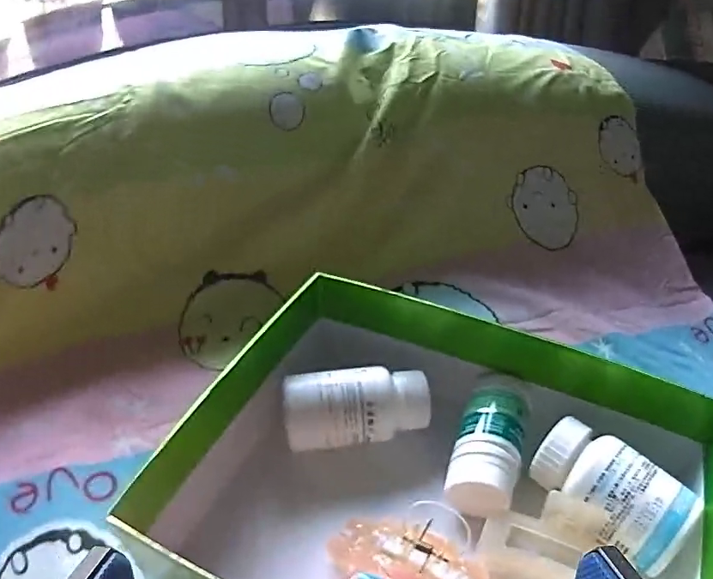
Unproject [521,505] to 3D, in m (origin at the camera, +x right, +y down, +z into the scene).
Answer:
(0.091, 0.116, 0.262)

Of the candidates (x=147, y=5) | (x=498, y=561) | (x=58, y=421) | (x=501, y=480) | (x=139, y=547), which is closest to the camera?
(x=139, y=547)

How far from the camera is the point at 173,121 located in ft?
1.297

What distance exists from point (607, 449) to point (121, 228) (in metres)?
0.368

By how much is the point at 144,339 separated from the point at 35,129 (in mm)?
202

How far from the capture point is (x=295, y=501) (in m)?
0.280

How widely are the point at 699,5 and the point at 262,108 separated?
0.866m

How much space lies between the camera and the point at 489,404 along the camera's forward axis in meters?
0.291

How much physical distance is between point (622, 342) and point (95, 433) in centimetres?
41.4

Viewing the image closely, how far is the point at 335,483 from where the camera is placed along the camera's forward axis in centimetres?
29.1

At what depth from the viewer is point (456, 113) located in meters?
0.460

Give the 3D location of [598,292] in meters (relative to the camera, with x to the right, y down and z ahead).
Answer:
(0.224, -0.004, 0.458)

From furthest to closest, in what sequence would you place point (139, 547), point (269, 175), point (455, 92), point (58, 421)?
point (455, 92) → point (269, 175) → point (58, 421) → point (139, 547)

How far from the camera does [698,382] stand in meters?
0.376

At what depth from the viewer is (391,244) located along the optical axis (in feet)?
1.497

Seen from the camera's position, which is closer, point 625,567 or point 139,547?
point 625,567

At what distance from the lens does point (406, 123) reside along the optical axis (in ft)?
1.489

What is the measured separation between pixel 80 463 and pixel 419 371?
0.223 meters

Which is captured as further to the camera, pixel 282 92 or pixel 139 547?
pixel 282 92

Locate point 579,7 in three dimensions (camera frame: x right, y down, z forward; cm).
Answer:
(45.1, -61.4, 92.8)

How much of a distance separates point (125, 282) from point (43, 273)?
6.8 cm

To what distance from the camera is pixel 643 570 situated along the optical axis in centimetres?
21.6
